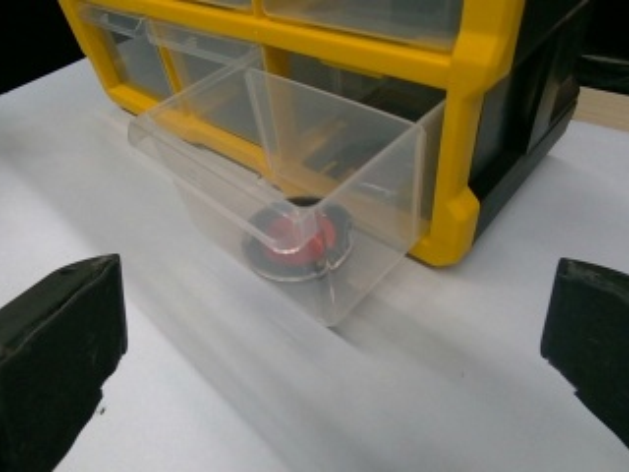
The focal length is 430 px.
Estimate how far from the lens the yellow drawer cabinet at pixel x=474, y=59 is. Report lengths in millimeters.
Approx. 159 millimeters
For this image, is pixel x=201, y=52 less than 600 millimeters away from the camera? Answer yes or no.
Yes
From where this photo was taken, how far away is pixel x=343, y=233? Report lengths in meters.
Approx. 0.167 meters
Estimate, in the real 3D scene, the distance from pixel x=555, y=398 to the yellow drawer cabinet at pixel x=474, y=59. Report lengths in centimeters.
Approx. 14.7 centimeters
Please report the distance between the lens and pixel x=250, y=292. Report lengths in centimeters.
Approx. 25.1 centimeters
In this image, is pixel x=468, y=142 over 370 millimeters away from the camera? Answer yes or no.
No
